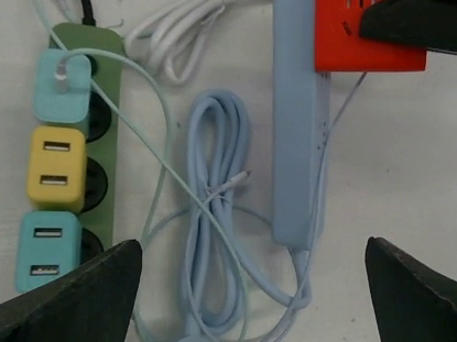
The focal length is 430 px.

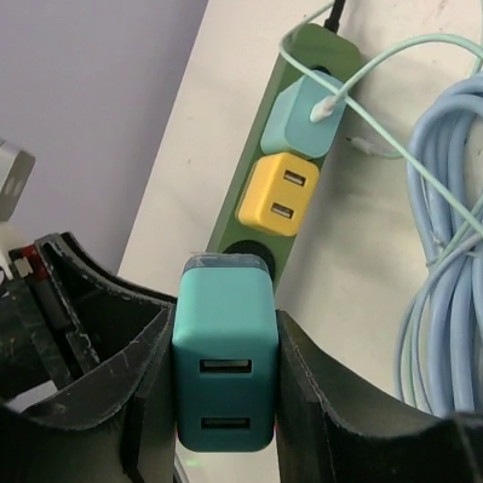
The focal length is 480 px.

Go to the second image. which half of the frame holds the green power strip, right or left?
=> Right.
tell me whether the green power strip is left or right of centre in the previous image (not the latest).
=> Left.
